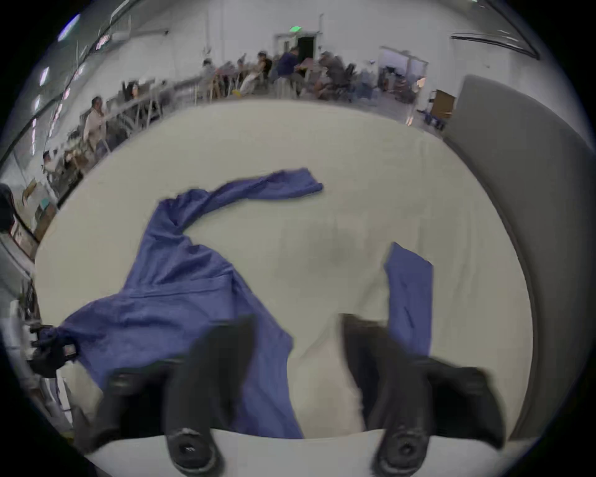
The surface at (273, 209) sits deeper in the scene than the surface at (391, 324), by 11.0 centimetres.
The surface at (407, 248) sits deeper in the scene than the surface at (167, 264), by 4.0 centimetres.
The surface at (284, 154) sits deeper in the scene than the surface at (428, 278), by 19.2 centimetres.
The camera depth at the surface at (257, 161) is 39.1 centimetres.
